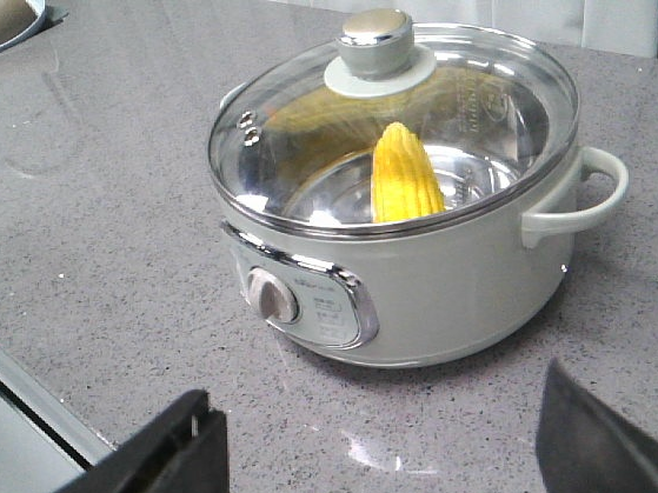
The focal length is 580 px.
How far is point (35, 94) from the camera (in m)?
0.84
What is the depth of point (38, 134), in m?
0.75
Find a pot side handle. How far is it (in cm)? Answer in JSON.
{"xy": [539, 222], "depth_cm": 31.1}
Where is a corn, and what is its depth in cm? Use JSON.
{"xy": [406, 193], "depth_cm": 38.8}
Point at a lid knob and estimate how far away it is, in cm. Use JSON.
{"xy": [374, 44], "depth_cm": 32.8}
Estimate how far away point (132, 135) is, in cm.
70.6
